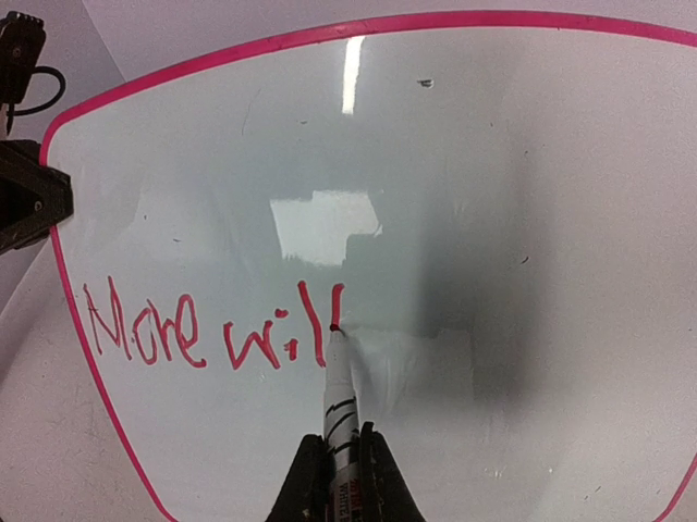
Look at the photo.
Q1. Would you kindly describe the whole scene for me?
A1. A black gripper holds a mostly white marker against a glossy white board edged with a pink strip. Red handwriting on the board reads "More will", with the marker tip at the last letter. Bright reflections show on the board, and a black device with a cable is at the upper left.

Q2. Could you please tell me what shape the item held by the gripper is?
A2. It is long, thin and roughly cylindrical, narrowing towards its tip.

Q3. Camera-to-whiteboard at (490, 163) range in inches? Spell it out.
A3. four inches

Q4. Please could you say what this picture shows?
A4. It shows a gripper using a marker to write red words on a pink-edged whiteboard.

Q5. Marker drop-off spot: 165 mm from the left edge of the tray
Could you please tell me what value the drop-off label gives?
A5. 165 mm

